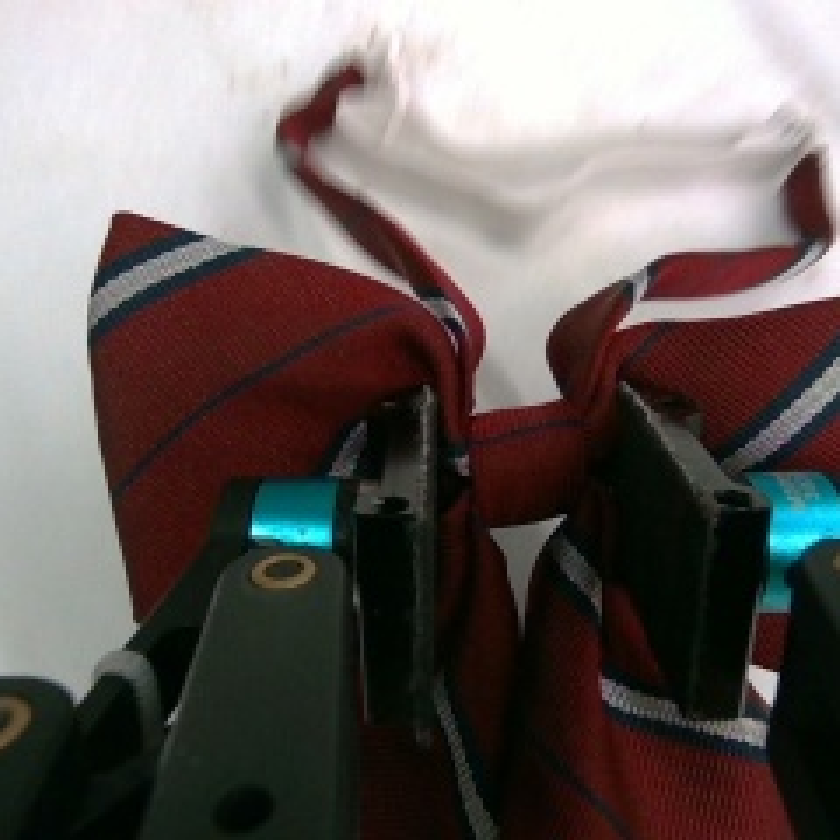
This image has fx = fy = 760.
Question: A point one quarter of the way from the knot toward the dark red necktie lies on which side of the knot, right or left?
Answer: left

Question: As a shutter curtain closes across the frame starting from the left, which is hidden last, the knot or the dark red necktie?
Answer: the knot

